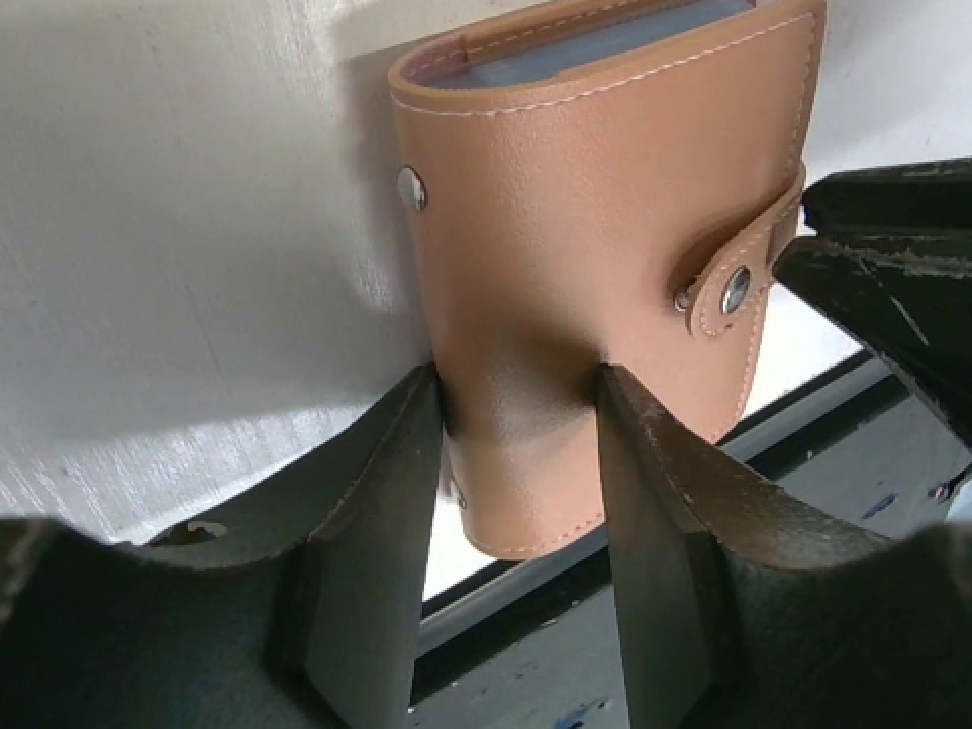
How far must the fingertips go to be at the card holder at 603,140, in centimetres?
My estimate: 5.2 cm.
